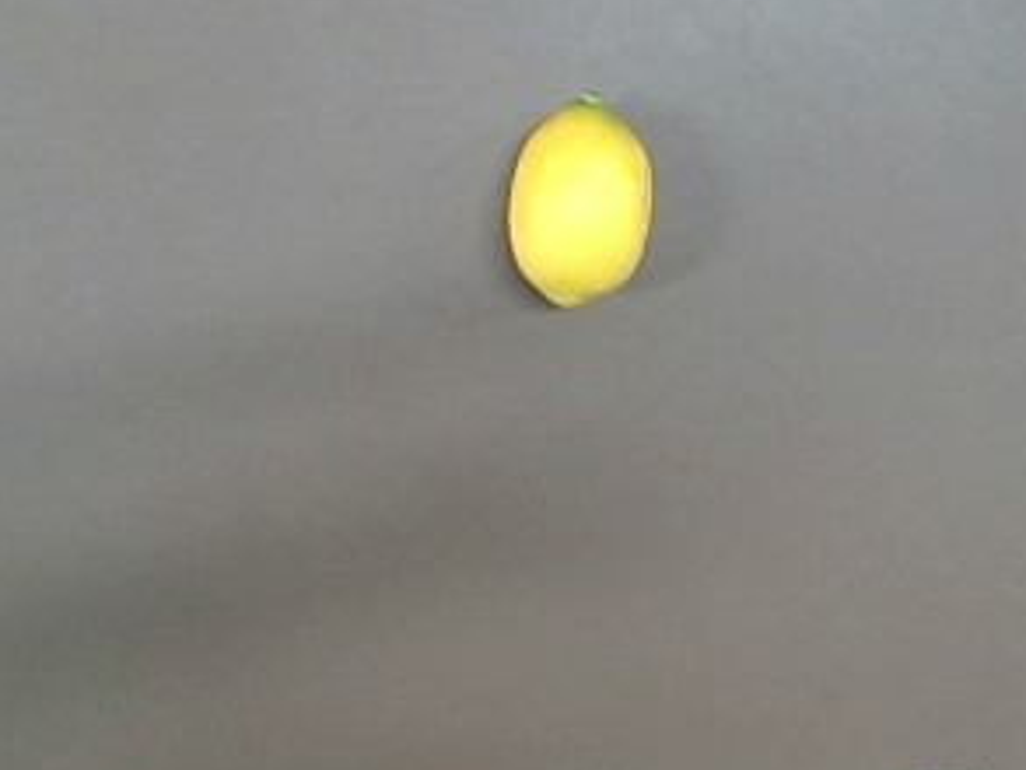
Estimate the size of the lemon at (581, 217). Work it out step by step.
Physical size ≈ 9.0 cm
Edges: (581, 96), (581, 306)
Size in pixels = 306 - 96 = 210 px
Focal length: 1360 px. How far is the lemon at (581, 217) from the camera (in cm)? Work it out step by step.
Distance = focal length × physical size / size in pixels = 1360 × 9.0 / 210 = 58.3 cm
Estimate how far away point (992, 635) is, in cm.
66.0
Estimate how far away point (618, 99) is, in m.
0.621
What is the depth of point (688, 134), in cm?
62.4
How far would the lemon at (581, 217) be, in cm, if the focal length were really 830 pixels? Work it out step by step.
Distance = focal length × physical size / size in pixels = 830 × 9.0 / 210 = 35.6 cm
